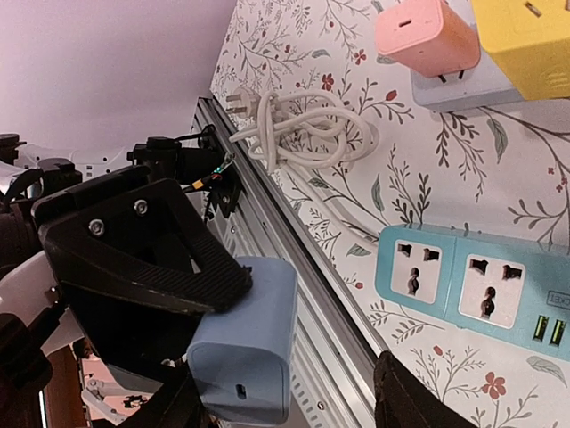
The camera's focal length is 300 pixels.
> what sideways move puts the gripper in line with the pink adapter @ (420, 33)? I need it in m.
0.061 meters right
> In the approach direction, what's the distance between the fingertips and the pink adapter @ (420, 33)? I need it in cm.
7.5 centimeters
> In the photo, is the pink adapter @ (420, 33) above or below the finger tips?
above
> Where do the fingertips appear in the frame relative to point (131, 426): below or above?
above
